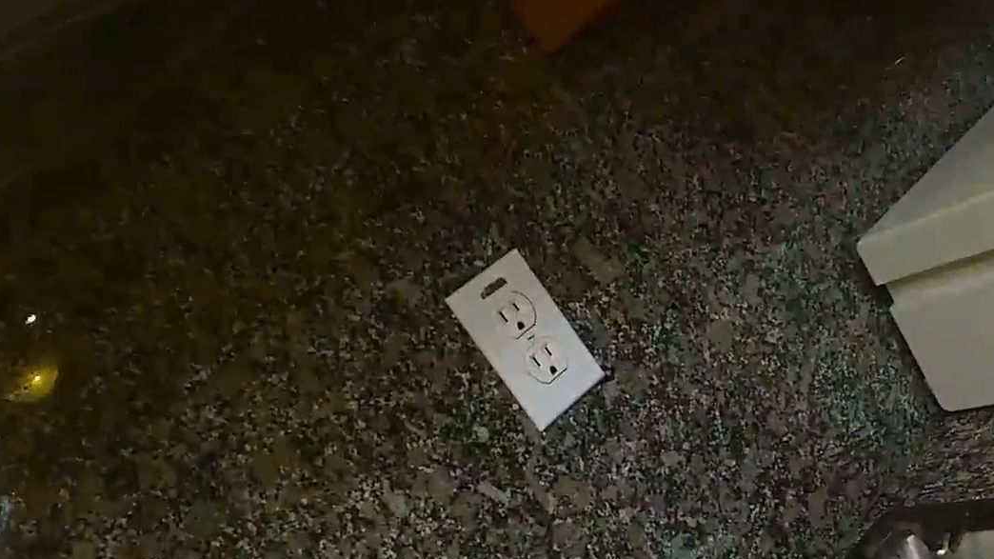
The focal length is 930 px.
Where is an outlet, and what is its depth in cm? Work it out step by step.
Pixel: (509, 315)
Opposite edges: (480, 273), (573, 403)
Span in the image = √((573 - 480)² + (403 - 273)²) = 160 px
Real span ≈ 11.3 cm
Depth = focal length · real span / span in the image = 930 · 11.3 / 160 = 65.7 cm
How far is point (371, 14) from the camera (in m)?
0.62
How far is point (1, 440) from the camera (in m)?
0.48
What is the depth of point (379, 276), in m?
0.60
